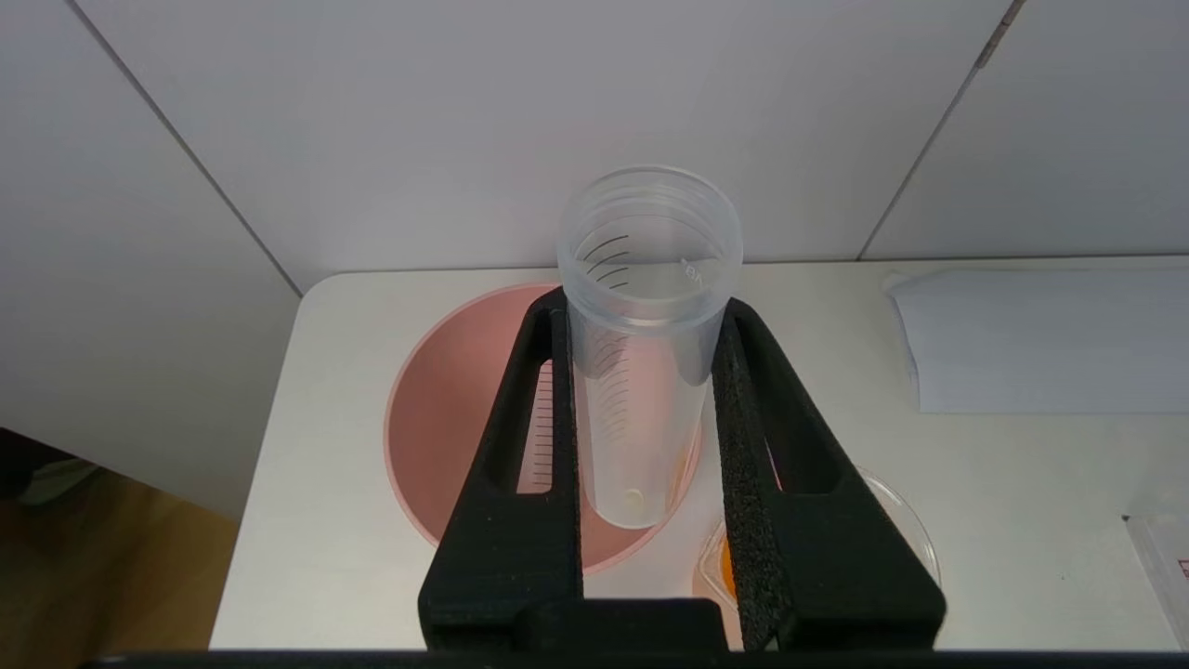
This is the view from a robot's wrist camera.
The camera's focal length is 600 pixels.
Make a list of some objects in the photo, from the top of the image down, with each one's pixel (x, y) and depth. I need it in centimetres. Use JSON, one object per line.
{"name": "white paper sheet", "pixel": [978, 341], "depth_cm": 37.9}
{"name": "pink plate", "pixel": [441, 400], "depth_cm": 32.2}

